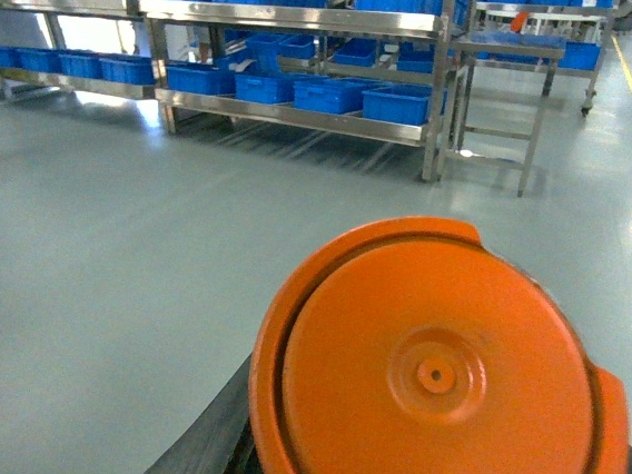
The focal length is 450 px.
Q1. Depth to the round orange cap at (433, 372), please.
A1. 7.1 cm.

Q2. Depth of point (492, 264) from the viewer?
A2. 7.0 cm.

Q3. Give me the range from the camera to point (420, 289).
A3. 7.1 cm.

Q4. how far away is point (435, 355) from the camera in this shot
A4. 7.1 cm.

